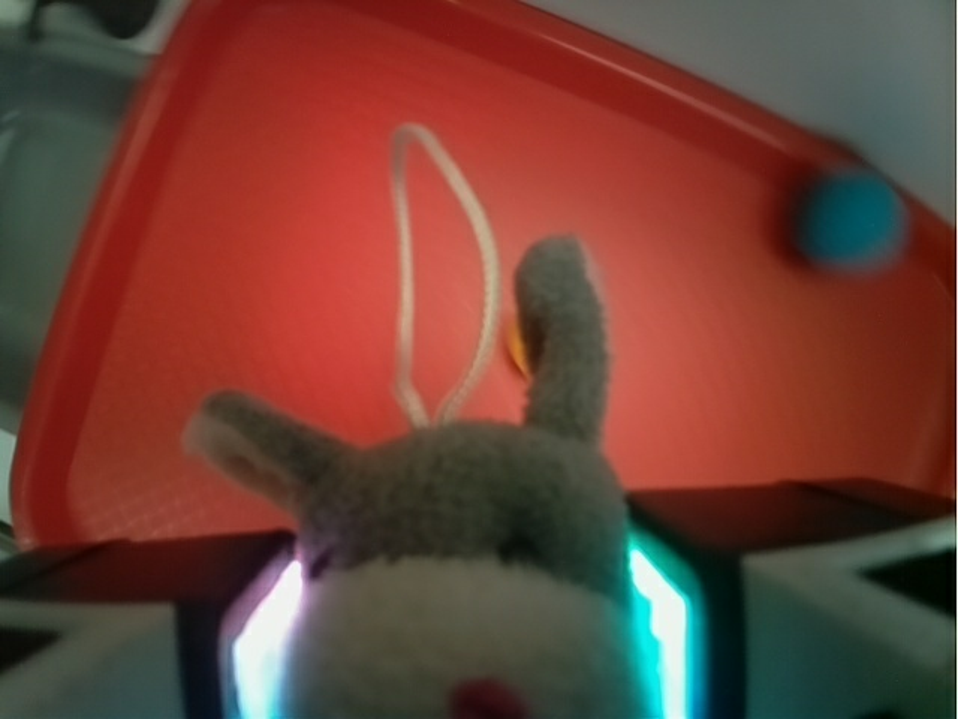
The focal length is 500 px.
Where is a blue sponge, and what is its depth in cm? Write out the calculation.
Pixel: (853, 217)
Opposite edges: (798, 221), (906, 221)
Apparent size = 906 - 798 = 108 px
Actual size ≈ 4.0 cm
Distance from the camera = focal length * actual size / apparent size = 500 * 4.0 / 108 = 18.5 cm
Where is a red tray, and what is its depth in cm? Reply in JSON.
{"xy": [234, 265], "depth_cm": 19.9}
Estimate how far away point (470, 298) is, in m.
0.203
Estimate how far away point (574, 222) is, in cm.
20.2
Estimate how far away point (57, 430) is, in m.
0.193
